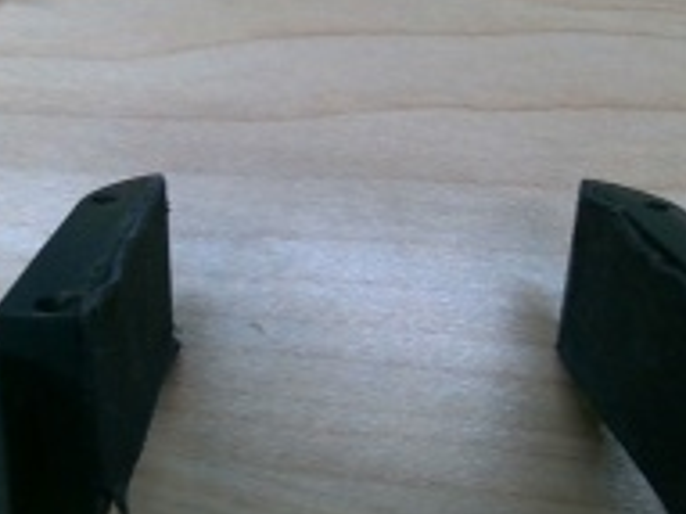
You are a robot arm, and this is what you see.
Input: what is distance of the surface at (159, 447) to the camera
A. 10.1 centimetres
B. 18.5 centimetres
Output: A. 10.1 centimetres
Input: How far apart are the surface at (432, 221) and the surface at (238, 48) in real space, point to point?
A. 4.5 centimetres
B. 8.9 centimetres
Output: A. 4.5 centimetres
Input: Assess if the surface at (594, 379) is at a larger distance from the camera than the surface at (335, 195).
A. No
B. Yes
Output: A. No
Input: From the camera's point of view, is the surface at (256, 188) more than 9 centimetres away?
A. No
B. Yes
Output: B. Yes
